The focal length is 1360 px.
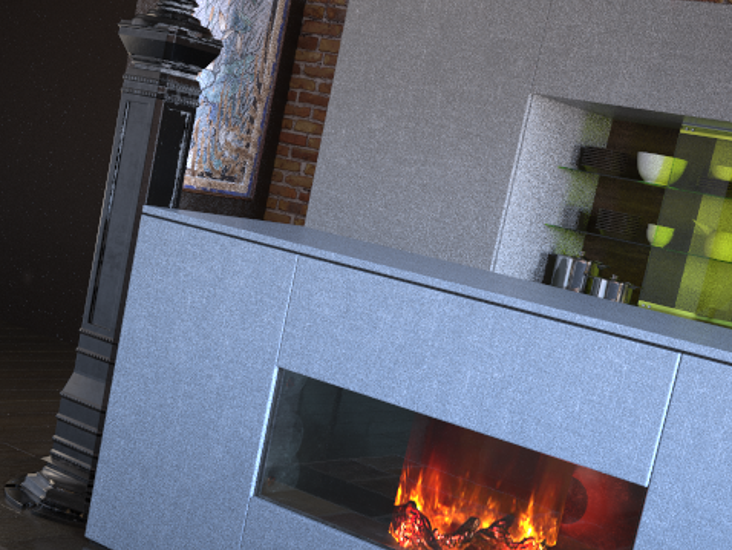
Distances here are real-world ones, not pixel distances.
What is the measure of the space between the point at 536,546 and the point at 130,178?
1.50 m

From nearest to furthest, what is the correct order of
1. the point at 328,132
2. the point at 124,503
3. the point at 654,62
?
the point at 124,503 < the point at 654,62 < the point at 328,132

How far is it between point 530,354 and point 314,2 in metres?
4.48

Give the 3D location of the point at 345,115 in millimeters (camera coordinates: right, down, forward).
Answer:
(-90, -659, 5751)

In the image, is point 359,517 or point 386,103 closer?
point 359,517

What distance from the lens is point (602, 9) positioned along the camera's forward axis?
5.11m

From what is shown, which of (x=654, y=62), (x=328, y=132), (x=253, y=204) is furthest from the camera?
(x=253, y=204)

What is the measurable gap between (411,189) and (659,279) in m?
1.04

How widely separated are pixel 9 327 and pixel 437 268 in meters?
3.63

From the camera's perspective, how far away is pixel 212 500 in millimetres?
3034

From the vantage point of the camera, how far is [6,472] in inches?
147

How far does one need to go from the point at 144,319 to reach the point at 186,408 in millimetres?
246

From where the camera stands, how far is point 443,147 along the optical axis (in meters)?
5.47

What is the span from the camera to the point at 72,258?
19.9 ft

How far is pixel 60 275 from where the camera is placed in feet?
20.1

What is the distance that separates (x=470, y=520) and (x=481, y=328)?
0.38m

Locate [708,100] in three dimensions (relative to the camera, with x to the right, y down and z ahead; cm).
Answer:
(118, -59, 486)

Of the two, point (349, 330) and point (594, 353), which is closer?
point (594, 353)

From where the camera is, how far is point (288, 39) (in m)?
6.76

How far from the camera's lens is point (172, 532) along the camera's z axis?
10.2 ft

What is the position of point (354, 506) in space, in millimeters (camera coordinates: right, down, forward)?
(-24, 486, 2830)

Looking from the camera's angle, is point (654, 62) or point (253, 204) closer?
point (654, 62)

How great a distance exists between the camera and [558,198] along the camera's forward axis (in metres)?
5.60
